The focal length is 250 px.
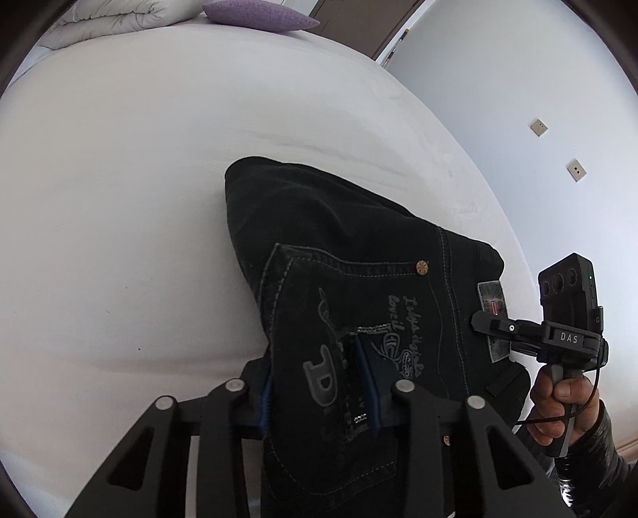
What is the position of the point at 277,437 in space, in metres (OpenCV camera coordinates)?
(-0.016, 0.060, 0.076)

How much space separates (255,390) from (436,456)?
5.9cm

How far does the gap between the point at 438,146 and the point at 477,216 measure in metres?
0.189

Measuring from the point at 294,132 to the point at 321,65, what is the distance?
38.4 centimetres

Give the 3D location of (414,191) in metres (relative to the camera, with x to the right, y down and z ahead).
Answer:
(0.116, -0.103, 0.271)

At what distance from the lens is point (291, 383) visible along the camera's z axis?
8.3 cm

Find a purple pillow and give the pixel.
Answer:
[255,14]

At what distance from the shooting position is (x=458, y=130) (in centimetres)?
132.8

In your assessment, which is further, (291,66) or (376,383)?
(291,66)

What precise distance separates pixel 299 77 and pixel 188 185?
0.334 metres

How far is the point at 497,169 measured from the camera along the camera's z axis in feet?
3.614

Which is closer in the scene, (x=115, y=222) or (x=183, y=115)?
(x=115, y=222)

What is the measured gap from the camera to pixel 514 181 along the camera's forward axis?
3.312ft

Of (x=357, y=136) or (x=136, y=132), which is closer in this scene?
(x=136, y=132)

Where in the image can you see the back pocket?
[351,314]

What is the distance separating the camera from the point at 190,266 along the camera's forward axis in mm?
119

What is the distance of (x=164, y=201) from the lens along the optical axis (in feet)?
0.416

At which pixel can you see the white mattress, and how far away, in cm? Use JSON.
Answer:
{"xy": [119, 199], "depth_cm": 11.3}

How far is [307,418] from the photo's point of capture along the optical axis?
0.082 meters

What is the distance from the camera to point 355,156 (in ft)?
0.822
